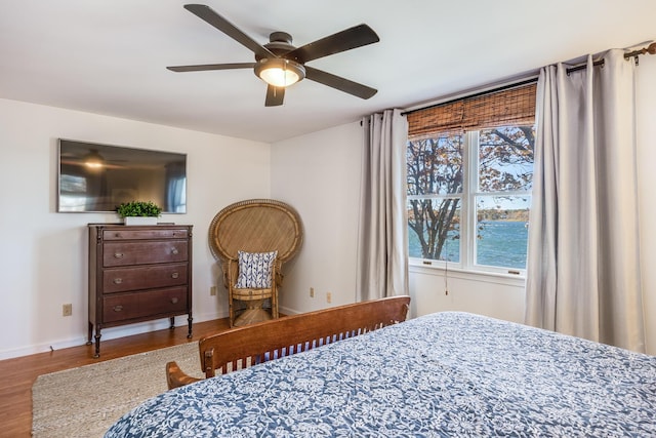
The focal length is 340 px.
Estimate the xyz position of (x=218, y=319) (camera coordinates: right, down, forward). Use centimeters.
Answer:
(-133, 123, 421)

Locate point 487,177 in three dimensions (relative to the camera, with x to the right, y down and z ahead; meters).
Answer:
(1.29, -0.33, 2.79)

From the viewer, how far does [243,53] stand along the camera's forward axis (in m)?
2.14

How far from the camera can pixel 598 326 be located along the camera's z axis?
6.63 ft

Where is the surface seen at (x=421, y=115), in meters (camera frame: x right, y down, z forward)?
(0.83, -0.92, 3.06)

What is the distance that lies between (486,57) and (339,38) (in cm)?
118

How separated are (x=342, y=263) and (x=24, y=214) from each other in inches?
119

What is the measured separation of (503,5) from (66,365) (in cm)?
394

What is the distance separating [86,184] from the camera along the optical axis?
3350mm

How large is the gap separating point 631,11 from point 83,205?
4.28 meters

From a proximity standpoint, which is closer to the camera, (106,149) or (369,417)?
(369,417)

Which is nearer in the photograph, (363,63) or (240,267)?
(363,63)

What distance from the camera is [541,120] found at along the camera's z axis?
230 centimetres

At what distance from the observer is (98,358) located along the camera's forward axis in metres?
3.00

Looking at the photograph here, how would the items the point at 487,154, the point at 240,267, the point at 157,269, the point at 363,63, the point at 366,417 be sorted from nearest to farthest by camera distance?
the point at 366,417 → the point at 363,63 → the point at 487,154 → the point at 157,269 → the point at 240,267

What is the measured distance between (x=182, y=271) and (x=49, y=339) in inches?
51.3

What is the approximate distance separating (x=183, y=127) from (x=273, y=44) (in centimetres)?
252

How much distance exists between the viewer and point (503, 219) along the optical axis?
2.69 meters

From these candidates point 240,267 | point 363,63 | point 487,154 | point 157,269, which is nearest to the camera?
point 363,63

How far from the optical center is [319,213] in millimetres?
4109

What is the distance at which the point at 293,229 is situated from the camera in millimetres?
4258

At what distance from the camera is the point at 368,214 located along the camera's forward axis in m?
3.40

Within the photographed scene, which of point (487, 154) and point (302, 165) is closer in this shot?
point (487, 154)
